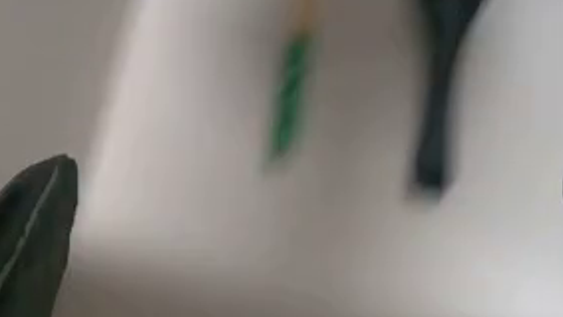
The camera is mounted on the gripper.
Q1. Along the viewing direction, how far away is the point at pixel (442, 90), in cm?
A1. 36.8 centimetres

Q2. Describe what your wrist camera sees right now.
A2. Two blurry, elongated objects reach down from the top edge over a pale surface: a green one with a yellowish-orange upper part near the middle, and a dark one to its right. A dark, pointed gripper finger with a lighter line along it shows at the lower left. There is a greyish area along the left side.

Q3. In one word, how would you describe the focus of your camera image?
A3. Blurry

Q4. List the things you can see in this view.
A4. green elongated object, dark elongated object, dark gripper finger, pale surface

